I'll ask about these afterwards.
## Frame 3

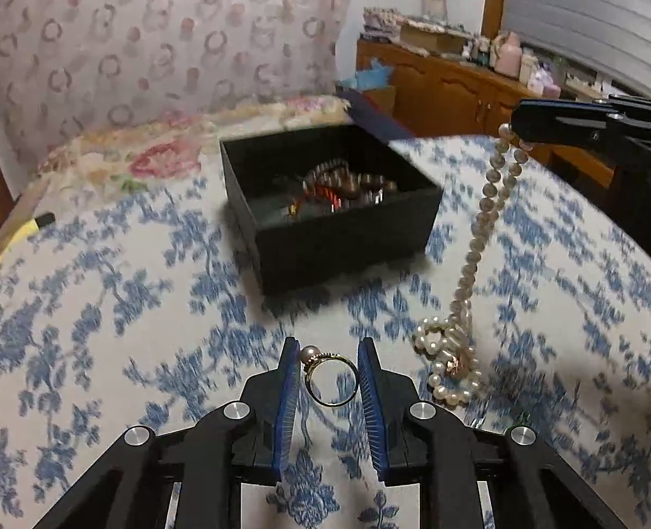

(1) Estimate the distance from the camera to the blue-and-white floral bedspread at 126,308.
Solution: 19.7 cm
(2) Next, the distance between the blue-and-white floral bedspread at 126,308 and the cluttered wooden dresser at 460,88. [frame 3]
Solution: 168.1 cm
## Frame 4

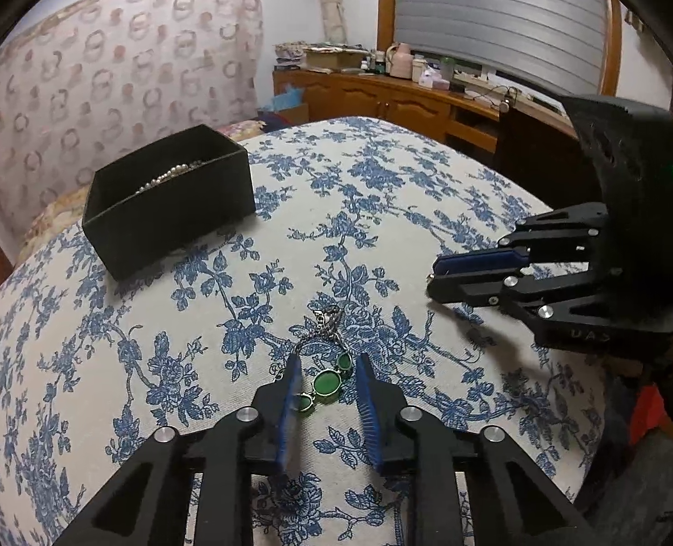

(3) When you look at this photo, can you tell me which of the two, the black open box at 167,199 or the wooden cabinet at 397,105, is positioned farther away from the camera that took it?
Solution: The wooden cabinet
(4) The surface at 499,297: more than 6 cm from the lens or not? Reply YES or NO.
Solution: YES
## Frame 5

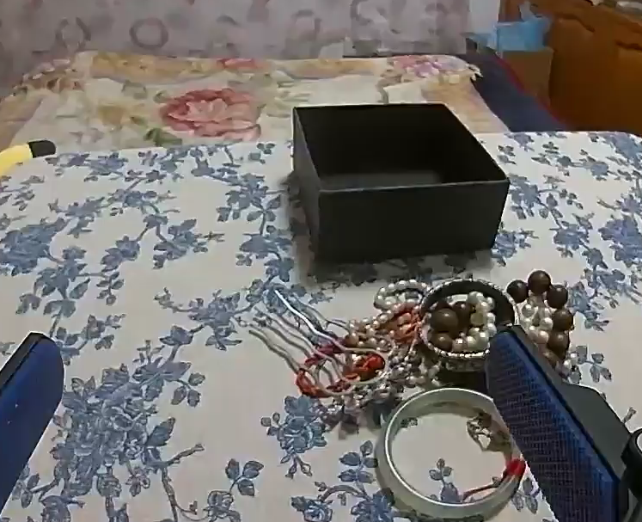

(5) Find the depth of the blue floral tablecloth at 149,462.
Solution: 22.8 cm
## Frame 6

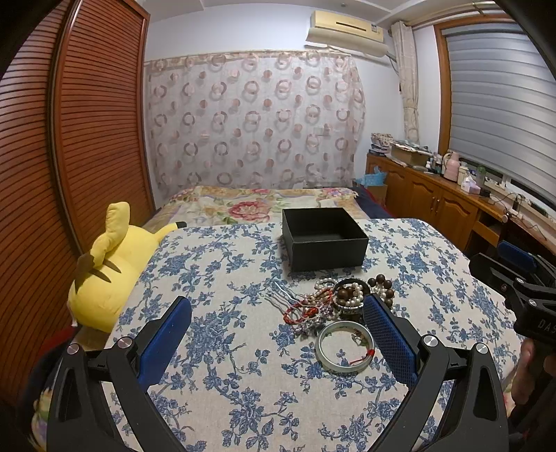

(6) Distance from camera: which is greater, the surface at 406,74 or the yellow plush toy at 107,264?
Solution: The surface at 406,74
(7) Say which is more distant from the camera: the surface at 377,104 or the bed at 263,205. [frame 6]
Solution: The surface at 377,104
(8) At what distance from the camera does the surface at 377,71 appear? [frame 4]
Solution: 145.8 cm
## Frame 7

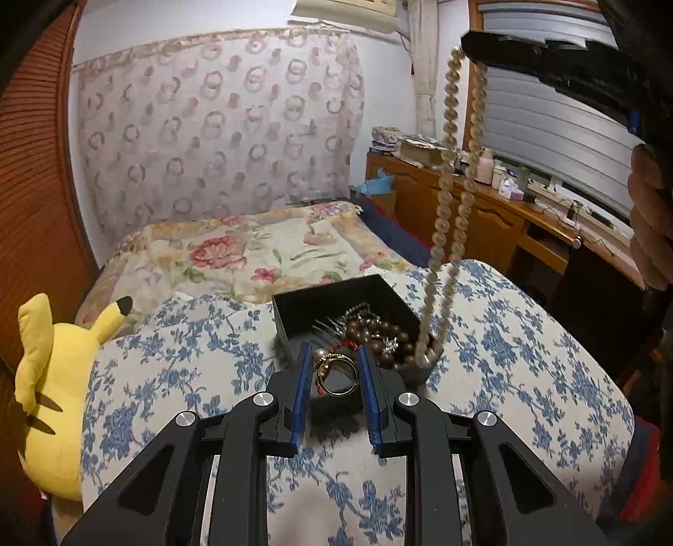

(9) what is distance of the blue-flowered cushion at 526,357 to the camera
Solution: 27.1 cm
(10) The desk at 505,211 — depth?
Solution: 112.8 cm
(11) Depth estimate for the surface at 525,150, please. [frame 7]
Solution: 122.4 cm
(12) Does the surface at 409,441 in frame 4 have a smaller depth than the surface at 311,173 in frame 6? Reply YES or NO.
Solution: YES
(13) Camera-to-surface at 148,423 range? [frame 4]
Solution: 10.0 cm
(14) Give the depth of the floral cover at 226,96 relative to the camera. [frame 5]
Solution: 128.5 cm
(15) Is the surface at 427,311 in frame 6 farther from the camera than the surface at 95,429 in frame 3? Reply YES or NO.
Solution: YES
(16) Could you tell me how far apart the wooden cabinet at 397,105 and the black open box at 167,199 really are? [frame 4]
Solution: 143.4 cm
